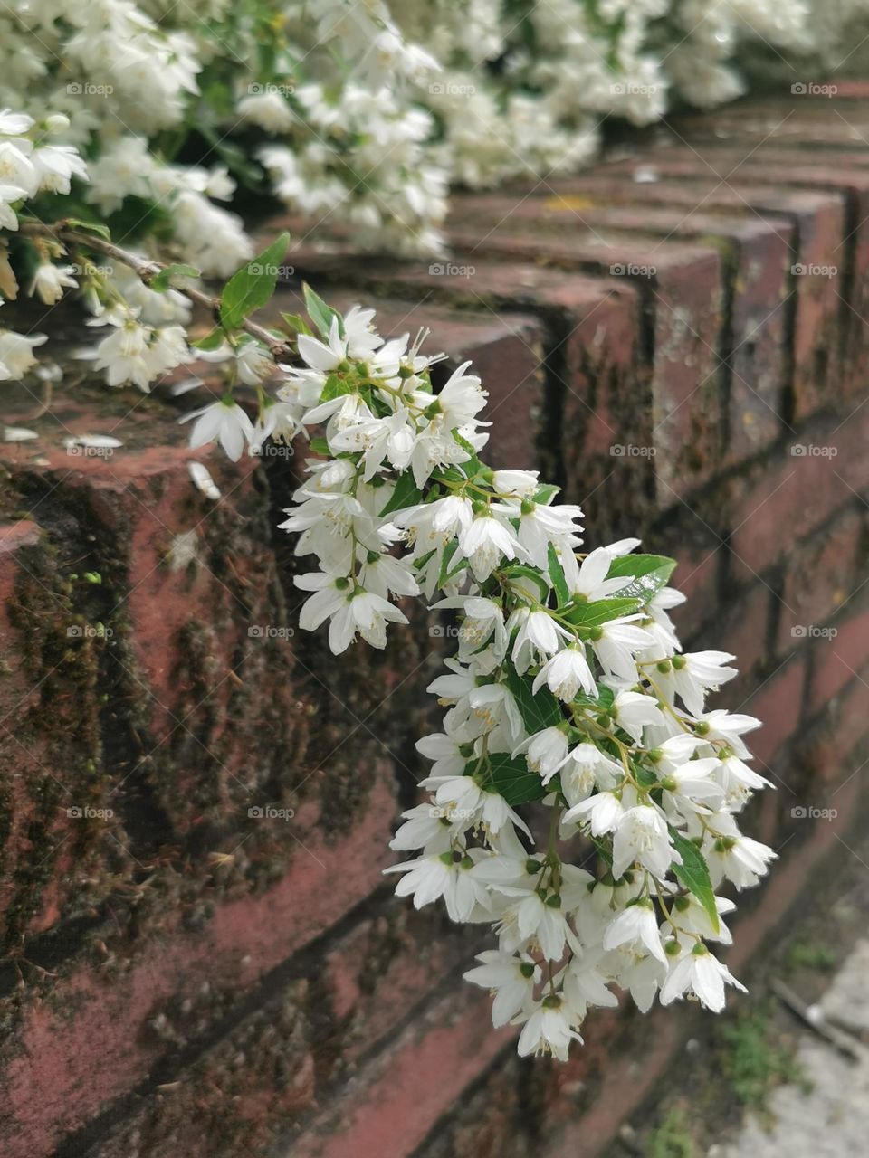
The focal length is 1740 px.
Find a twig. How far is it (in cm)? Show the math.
Position in the image: (148, 275)
Endpoints: (28, 222), (285, 344)
Size in pixels = sqrt((285 - 28)**2 + (344 - 222)**2) = 284 px
Real size ~ 7.0 cm
Depth = focal length * real size / size in pixels = 1740 * 7.0 / 284 = 42.9 cm
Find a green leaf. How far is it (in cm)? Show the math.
Position in the image: (695, 875)
Endpoints: (673, 828), (717, 931)
Size in pixels = sqrt((717 - 673)**2 + (931 - 828)**2) = 112 px
Real size ~ 2.4 cm
Depth = focal length * real size / size in pixels = 1740 * 2.4 / 112 = 37.3 cm
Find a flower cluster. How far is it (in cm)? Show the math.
Position in the image: (528, 697)
Endpoints: (313, 298), (673, 999)
Size in pixels = sqrt((673 - 313)**2 + (999 - 298)**2) = 788 px
Real size ~ 17.5 cm
Depth = focal length * real size / size in pixels = 1740 * 17.5 / 788 = 38.6 cm
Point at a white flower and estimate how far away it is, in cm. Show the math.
Position in the image: (699, 980)
Endpoints: (666, 979), (744, 985)
Size in pixels = sqrt((744 - 666)**2 + (985 - 979)**2) = 78 px
Real size ~ 1.7 cm
Depth = focal length * real size / size in pixels = 1740 * 1.7 / 78 = 37.9 cm
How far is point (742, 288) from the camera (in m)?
0.550
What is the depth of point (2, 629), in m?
0.371
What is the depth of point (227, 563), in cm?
41.1
